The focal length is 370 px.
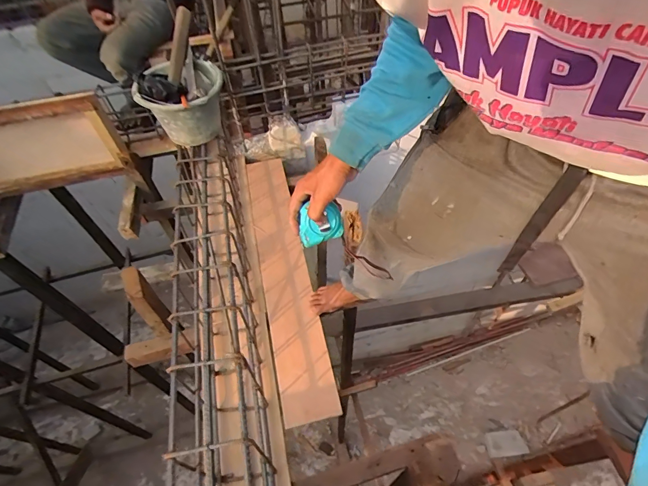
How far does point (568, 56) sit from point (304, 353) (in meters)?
0.955

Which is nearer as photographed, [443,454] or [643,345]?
[643,345]

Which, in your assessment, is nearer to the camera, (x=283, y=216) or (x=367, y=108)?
(x=367, y=108)

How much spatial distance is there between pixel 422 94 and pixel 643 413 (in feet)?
2.491

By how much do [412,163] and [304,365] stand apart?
651mm

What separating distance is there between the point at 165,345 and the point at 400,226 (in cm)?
83.2

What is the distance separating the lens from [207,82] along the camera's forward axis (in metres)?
1.127

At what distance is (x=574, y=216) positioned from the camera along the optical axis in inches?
21.16

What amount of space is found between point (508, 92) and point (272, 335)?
937 millimetres

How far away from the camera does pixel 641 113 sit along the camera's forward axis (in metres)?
0.262

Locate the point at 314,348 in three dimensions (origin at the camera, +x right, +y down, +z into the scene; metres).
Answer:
(-0.027, 0.309, 1.074)

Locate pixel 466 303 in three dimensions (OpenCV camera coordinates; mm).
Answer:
(870, 371, 2248)

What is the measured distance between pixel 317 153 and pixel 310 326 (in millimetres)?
709

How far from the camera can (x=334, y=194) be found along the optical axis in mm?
544

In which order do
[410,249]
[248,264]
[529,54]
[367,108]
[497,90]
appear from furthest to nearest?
[248,264]
[410,249]
[367,108]
[497,90]
[529,54]

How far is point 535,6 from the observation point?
0.241 metres

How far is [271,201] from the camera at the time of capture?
1499 mm

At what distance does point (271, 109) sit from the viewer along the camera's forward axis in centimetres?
161.4

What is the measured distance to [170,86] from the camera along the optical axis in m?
1.013

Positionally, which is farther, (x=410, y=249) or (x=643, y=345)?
(x=410, y=249)

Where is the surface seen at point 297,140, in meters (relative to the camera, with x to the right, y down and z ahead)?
(-0.124, -0.473, 1.690)

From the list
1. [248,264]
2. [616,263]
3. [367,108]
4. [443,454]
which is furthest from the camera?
[248,264]

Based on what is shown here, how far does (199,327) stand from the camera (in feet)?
3.076
